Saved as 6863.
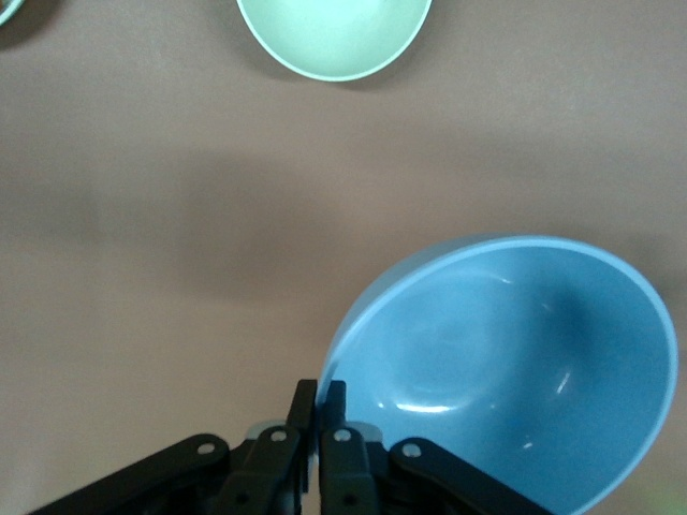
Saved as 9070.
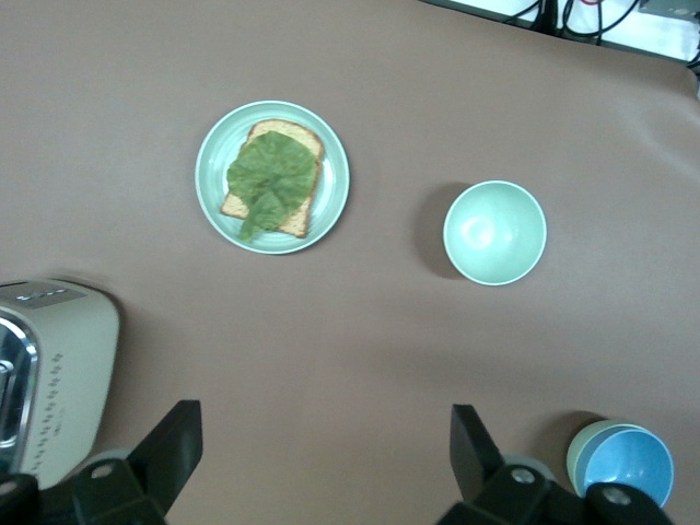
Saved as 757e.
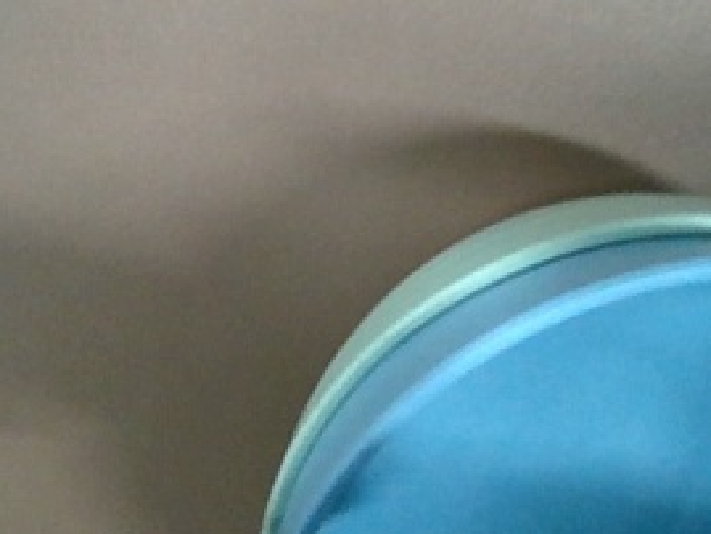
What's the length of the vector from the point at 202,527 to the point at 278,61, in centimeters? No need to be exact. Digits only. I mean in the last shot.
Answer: 11
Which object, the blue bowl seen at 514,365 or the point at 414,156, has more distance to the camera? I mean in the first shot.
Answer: point at 414,156
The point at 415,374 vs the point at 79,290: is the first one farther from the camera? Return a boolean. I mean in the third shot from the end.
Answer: false
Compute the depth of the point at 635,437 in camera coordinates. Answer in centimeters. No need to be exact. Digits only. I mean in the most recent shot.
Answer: 21
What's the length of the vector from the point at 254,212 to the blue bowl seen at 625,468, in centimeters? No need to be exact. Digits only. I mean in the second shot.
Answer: 63
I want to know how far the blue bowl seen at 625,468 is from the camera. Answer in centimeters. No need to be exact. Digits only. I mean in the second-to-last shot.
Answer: 60
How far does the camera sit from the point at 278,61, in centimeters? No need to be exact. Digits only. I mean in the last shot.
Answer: 19
